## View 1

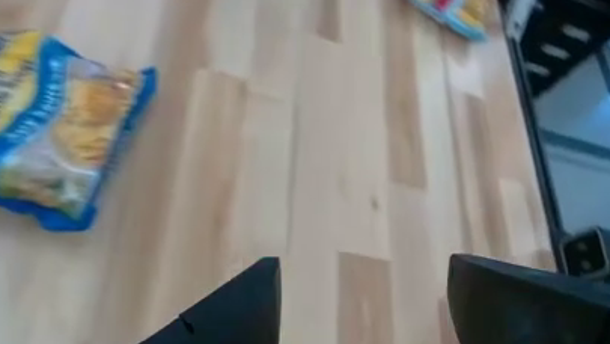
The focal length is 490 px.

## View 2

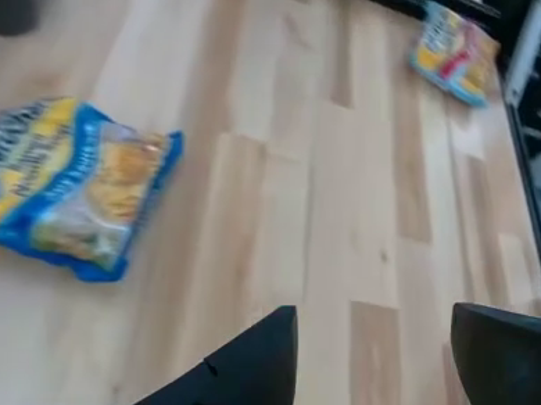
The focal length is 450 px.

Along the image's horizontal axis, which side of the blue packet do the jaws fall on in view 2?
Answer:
right
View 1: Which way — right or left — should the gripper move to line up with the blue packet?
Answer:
left
